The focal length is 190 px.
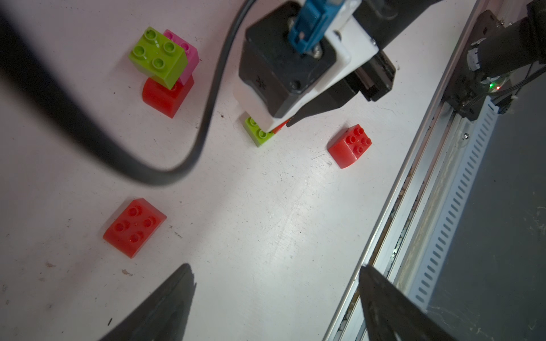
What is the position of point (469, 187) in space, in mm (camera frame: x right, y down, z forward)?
(322, 30, 312)

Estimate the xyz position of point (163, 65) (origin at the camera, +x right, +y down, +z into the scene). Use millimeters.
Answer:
(-90, -79, 157)

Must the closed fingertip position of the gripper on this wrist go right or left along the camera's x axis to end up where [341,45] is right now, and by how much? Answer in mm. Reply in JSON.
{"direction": "right", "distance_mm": 30}

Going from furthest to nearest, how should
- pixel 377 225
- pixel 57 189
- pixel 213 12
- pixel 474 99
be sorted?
pixel 474 99
pixel 377 225
pixel 213 12
pixel 57 189

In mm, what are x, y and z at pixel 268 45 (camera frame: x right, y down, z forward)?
(-2, -44, 74)

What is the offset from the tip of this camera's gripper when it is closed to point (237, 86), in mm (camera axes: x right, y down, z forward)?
(-18, -89, 2)

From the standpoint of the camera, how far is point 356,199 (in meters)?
0.262

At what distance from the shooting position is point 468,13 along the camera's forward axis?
34.6cm

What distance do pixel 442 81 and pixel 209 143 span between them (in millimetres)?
384

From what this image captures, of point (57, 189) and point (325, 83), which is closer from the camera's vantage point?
point (325, 83)

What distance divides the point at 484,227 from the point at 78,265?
550 millimetres

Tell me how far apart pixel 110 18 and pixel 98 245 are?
0.722ft

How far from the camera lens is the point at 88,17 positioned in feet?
0.645

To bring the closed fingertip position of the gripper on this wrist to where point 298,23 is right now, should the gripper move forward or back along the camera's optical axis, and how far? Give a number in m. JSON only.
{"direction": "back", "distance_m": 0.023}

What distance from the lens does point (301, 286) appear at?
23.4 cm

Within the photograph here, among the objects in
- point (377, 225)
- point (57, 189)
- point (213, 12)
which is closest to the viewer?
point (57, 189)

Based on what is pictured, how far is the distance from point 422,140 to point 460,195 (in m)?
0.105

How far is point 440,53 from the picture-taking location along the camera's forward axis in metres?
0.321

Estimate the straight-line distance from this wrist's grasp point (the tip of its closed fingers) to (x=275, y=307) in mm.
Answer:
165

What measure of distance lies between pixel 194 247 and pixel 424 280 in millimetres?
321

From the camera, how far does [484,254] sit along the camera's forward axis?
30.9cm

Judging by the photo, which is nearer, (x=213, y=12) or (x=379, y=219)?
(x=213, y=12)

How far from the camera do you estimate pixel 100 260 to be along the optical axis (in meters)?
0.185

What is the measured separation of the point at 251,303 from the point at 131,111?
23.6cm

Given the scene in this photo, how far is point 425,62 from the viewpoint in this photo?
0.312 m

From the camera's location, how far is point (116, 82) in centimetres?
19.9

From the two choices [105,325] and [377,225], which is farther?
[377,225]
